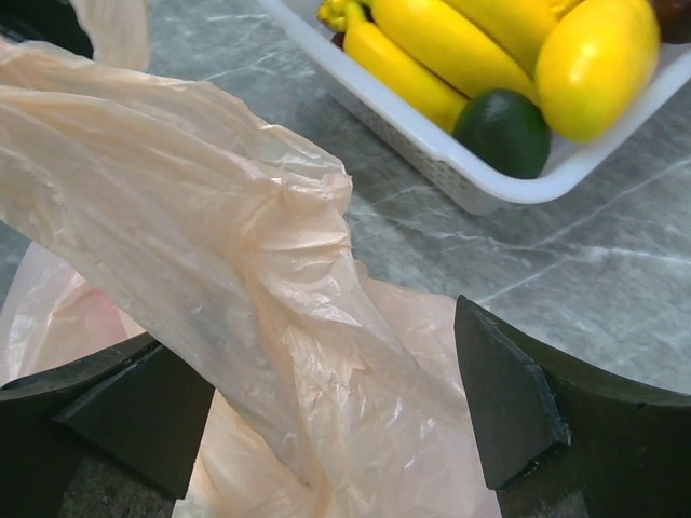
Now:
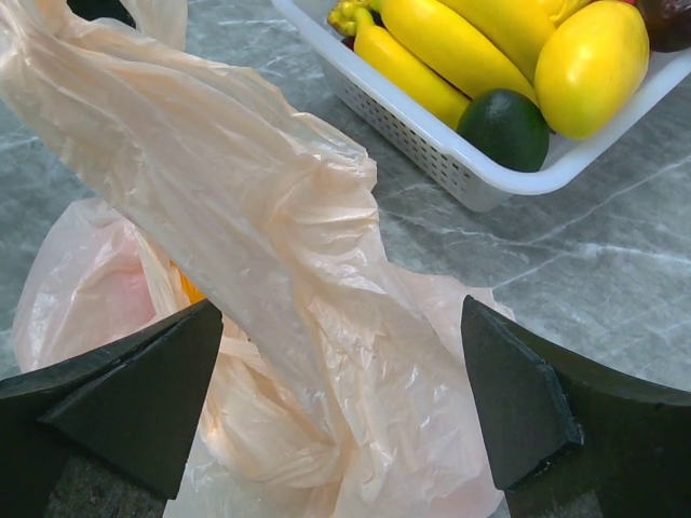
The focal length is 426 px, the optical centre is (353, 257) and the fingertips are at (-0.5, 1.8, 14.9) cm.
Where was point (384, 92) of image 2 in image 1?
[374, 94]
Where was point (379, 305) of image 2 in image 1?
[355, 338]
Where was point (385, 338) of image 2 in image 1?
[365, 371]
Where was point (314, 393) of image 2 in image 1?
[285, 434]
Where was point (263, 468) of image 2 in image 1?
[242, 508]
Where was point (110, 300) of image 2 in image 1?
[89, 321]
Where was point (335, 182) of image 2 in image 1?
[301, 206]
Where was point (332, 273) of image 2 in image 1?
[302, 303]
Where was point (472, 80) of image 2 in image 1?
[469, 78]
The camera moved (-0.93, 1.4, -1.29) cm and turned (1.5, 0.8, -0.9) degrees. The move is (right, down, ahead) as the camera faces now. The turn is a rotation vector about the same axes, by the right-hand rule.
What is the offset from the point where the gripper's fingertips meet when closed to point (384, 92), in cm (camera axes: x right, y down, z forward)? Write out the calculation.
Match in image 1: (374, 94)
Lens distortion: small
Without the rotation = (374, 94) rotated by (-1.5, -0.8, 0.9) degrees = (370, 107)
Shift in y = 107 - 92 = 15 px
Pixels from centre = 107 - 257 = -150 px
Depth = (focal length * move down - pixels from centre * move ahead) / shift = (426 * 1.4 - (-150) * (-1.29)) / 15 = (596.4 - 193.5) / 15 = 402.9 / 15 = 26.9 cm
Right of the camera = (x - centre x) * depth / focal length = (384 - 353) * 26.9 / 426 = 2.0 cm
Down from the camera = (y - centre y) * depth / focal length = (92 - 257) * 26.9 / 426 = -10.4 cm
From the fingertips = (right, down, depth) - fingertips = (2.0, -10.4, 26.9) - (-0.5, 1.8, 14.9) = (2.5, -12.2, 12.0) cm
Between the fingers? no
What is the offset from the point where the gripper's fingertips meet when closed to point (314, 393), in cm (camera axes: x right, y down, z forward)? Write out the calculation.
Match in image 1: (285, 434)
Lens distortion: small
Without the rotation = (285, 434) rotated by (-1.5, -0.8, 0.9) degrees = (275, 447)
Shift in y = 447 - 393 = 54 px
Pixels from centre = 447 - 257 = 190 px
Depth = (focal length * move down - pixels from centre * move ahead) / shift = (426 * 1.4 - 190 * (-1.29)) / 54 = (596.4 - (-245.1)) / 54 = 841.5 / 54 = 15.6 cm
Right of the camera = (x - centre x) * depth / focal length = (314 - 353) * 15.6 / 426 = -1.4 cm
Down from the camera = (y - centre y) * depth / focal length = (393 - 257) * 15.6 / 426 = 5.0 cm
From the fingertips = (right, down, depth) - fingertips = (-1.4, 5.0, 15.6) - (-0.5, 1.8, 14.9) = (-0.9, 3.2, 0.7) cm
Between the fingers? no
